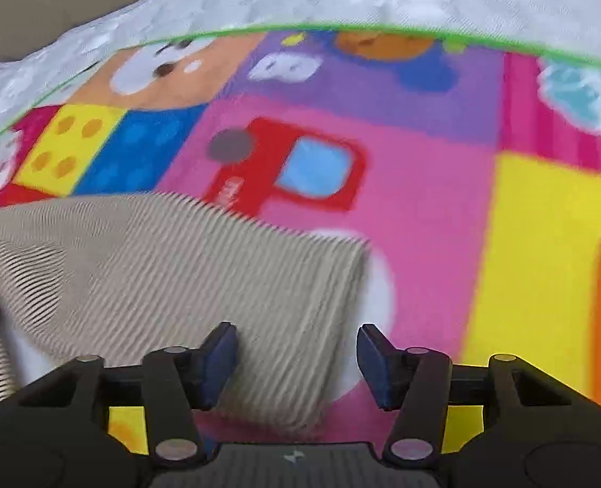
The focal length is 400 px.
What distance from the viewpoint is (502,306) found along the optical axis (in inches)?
6.39

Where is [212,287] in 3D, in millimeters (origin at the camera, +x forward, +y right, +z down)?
(188, -42, 21)

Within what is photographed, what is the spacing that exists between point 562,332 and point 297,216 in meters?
0.143

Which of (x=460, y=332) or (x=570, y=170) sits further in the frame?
(x=570, y=170)

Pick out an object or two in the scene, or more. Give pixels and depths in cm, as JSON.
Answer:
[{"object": "mat", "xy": [556, 225], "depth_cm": 17.5}]

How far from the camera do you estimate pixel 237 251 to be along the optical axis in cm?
19.6

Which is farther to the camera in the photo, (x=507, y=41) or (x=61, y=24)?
(x=61, y=24)

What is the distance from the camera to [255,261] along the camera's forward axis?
191mm

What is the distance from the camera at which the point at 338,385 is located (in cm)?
16.0

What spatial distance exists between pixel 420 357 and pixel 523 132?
181mm

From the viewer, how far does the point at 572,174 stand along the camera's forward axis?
7.35 inches

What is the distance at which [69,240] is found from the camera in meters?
0.227

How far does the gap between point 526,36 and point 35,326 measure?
40.4cm

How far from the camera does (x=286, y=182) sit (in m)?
0.221

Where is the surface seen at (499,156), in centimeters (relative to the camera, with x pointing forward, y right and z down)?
(20.3, 11.2, -4.9)

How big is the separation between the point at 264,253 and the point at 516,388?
0.138 meters

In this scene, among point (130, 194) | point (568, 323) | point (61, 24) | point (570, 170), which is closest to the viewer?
point (568, 323)

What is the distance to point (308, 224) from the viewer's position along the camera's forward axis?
0.204 meters
